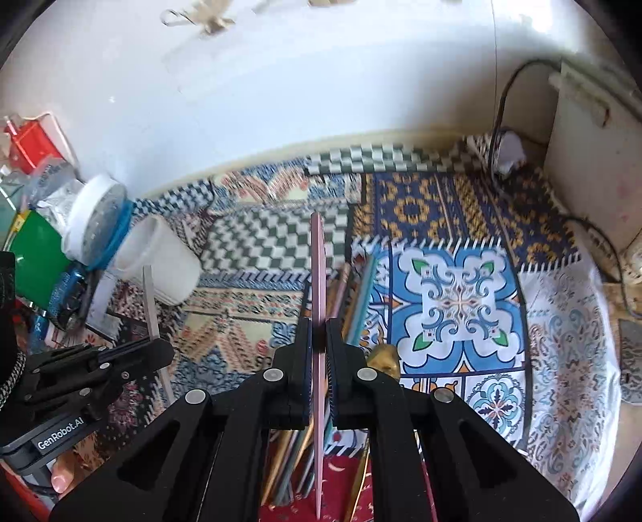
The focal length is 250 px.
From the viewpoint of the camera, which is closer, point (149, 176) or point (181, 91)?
point (181, 91)

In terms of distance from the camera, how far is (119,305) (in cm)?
33.3

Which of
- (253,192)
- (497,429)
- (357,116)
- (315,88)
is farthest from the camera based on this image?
(253,192)

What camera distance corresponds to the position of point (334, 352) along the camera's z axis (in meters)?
0.091

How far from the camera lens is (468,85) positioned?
21.0 centimetres

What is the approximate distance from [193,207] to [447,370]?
0.443m

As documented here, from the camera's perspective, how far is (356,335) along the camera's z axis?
20.9 cm

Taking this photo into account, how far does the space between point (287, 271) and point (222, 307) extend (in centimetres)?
8.6

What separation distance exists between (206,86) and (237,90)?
0.049 m

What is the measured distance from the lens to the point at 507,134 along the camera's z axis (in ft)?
0.555

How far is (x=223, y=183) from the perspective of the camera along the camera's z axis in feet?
1.215

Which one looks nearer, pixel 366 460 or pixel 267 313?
pixel 366 460

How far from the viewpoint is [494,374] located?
0.151 meters

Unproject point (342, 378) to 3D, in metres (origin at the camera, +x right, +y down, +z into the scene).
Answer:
(0.010, 0.038, 0.077)

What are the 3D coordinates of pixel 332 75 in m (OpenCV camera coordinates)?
(0.023, -0.237, 0.242)

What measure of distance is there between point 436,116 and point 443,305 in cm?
25.4

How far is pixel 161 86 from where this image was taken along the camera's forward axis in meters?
0.245
